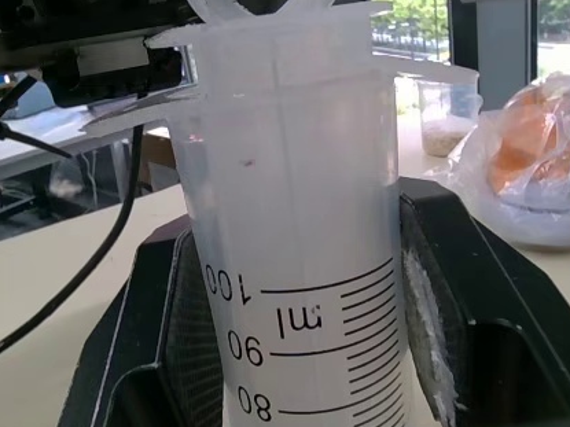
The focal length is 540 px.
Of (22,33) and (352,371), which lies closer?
(352,371)

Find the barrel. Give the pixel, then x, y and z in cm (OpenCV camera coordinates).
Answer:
[301, 317], at (0.2, 1.5, 7.8)

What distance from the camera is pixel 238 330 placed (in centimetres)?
8.1

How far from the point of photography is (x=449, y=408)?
0.07m

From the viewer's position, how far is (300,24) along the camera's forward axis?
69 millimetres

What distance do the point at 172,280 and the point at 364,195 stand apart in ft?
0.10

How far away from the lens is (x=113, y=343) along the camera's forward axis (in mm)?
65

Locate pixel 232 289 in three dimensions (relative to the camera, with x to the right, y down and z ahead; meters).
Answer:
(-0.008, 0.011, 0.079)

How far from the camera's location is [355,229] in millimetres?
77

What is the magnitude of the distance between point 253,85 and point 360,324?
0.04 m

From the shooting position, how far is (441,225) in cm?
7.7

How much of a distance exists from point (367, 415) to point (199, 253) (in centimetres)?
3.7

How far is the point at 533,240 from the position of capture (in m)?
0.40

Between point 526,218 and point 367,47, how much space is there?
0.36 meters

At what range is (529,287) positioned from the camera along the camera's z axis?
0.07 m

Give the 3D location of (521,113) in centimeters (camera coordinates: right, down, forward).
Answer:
(19.4, -8.3, 45.4)

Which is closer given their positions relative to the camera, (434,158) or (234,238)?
(234,238)

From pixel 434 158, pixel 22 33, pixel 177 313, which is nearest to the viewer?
pixel 177 313
